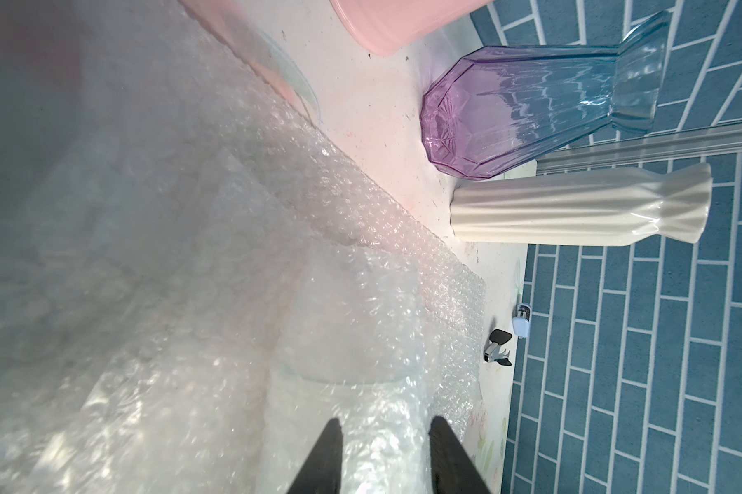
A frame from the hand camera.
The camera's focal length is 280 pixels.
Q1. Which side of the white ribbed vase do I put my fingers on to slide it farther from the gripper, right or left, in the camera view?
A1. left

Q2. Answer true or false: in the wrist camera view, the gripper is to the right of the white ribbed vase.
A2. false

